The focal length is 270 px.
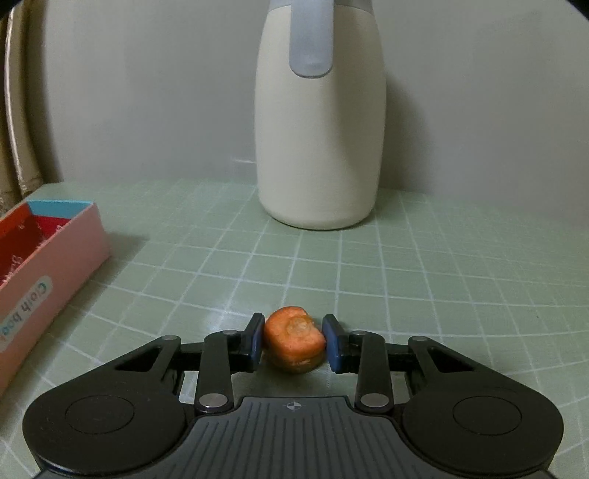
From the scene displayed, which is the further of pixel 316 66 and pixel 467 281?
pixel 467 281

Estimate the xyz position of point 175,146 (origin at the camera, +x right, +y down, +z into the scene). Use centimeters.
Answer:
(-19.6, -18.3, 40.9)

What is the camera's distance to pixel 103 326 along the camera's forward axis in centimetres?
16.6

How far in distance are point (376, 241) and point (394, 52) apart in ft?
0.830

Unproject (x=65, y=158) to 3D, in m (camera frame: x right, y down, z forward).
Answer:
(-0.547, -0.234, 0.467)

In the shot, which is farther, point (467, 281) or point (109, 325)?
point (467, 281)

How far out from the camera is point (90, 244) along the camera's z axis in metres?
0.202

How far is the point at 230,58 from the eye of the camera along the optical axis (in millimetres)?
311

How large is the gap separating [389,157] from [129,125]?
44.6 cm

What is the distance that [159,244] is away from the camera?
25.1 centimetres

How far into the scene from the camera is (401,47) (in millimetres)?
258

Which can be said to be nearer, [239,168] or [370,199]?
[370,199]

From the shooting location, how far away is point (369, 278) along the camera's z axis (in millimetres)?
209

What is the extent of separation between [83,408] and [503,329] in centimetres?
23.8

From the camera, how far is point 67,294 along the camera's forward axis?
7.01 inches

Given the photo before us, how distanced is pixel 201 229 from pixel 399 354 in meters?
0.233

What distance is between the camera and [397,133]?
1.077 feet
